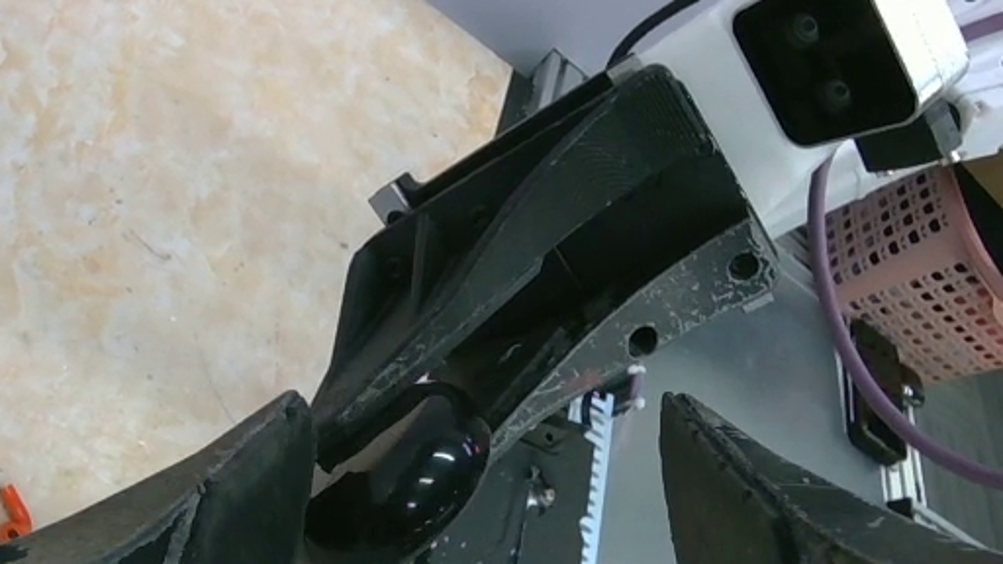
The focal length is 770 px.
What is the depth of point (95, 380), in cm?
38.6
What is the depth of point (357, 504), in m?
0.14
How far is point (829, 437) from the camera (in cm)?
78.0
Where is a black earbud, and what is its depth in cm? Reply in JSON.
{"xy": [416, 474], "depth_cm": 14.6}
